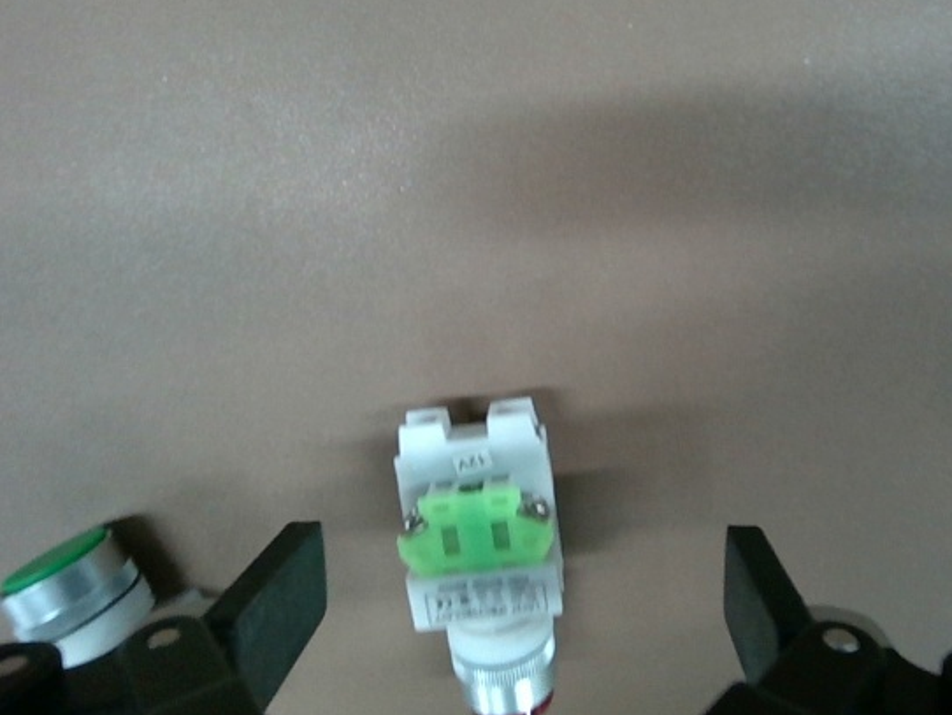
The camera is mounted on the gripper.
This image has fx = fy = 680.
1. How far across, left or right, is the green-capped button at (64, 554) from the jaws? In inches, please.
Around 4.6 in left.
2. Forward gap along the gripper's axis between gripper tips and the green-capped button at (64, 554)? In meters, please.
0.006 m more.
